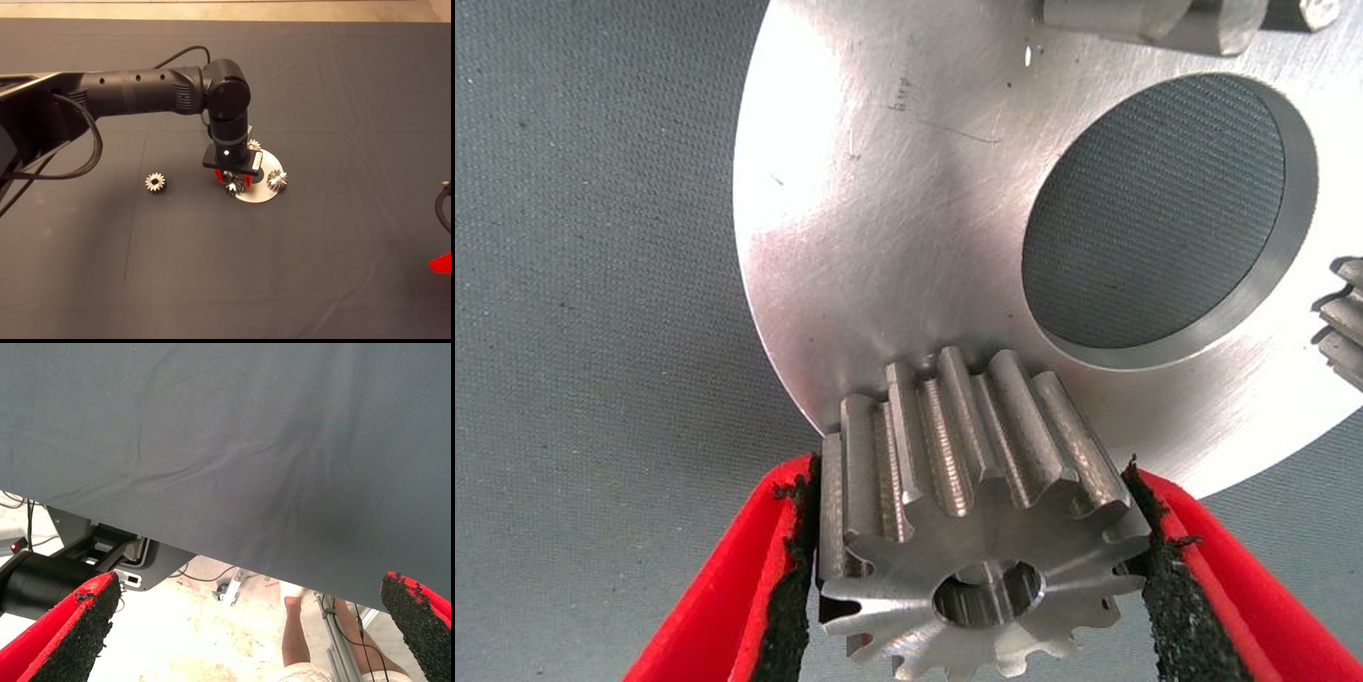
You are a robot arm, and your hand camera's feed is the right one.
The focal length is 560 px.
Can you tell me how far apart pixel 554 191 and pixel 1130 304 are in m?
0.098

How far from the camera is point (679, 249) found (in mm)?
88

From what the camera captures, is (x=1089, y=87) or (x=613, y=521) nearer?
(x=1089, y=87)

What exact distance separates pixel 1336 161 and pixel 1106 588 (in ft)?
0.251

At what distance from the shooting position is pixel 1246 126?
0.090 metres

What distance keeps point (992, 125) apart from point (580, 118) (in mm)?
58

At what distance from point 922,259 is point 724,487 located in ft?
0.221

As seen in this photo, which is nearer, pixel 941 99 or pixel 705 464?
pixel 941 99

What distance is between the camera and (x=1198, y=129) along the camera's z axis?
8.9cm

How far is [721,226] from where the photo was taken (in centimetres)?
8.7

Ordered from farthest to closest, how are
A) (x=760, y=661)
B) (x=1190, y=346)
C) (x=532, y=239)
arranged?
(x=1190, y=346) → (x=532, y=239) → (x=760, y=661)

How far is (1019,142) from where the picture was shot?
0.255ft

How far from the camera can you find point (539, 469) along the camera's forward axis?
0.107 m

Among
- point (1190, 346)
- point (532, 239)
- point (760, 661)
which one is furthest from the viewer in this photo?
point (1190, 346)

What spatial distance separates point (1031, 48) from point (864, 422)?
59mm

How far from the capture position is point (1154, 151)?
9.0 centimetres

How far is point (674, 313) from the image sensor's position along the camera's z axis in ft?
0.308

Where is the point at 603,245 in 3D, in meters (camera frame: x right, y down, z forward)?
(-0.049, -0.016, 0.086)

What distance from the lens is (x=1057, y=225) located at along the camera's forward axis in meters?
0.093

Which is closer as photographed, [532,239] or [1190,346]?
[532,239]

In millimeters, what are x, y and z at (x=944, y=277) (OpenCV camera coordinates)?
(4, -11, 87)

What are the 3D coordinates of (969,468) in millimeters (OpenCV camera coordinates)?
(7, 16, 73)
